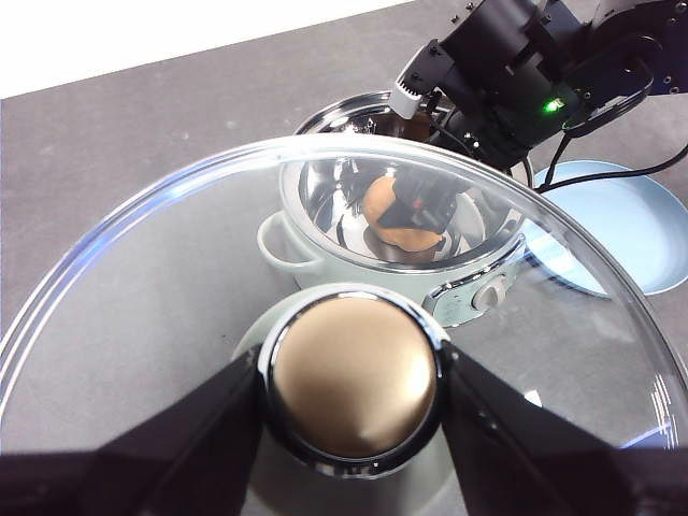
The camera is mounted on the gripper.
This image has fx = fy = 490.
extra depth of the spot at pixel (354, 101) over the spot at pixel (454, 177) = 0.307 m
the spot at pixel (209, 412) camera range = 0.092 m
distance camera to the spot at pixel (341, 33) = 0.842 m
